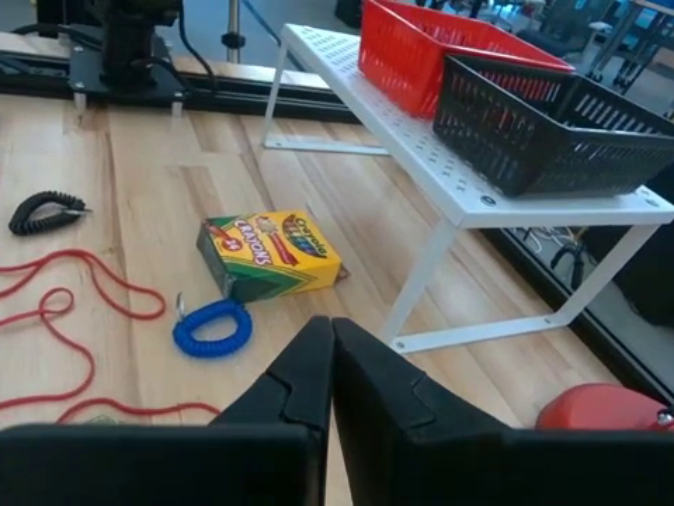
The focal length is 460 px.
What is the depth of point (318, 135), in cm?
60.3
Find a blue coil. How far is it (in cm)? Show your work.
Position in the image: (223, 308)
Edge pixels: (181, 348), (249, 314)
Span in the image = √((249 − 181)² + (348 − 314)²) = 76 px
True span ≈ 5.4 cm
Depth = focal length × true span ÷ span in the image = 460 × 5.4 ÷ 76 = 32.7 cm
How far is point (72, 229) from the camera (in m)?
0.36
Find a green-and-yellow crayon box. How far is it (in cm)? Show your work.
Position in the image: (271, 257)
Edge pixels: (207, 262), (332, 249)
Span in the image = √((332 − 207)² + (262 − 249)²) = 126 px
True span ≈ 10.3 cm
Depth = focal length × true span ÷ span in the image = 460 × 10.3 ÷ 126 = 37.6 cm
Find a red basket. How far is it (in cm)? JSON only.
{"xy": [412, 34], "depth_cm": 32.1}
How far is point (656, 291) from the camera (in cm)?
200.7
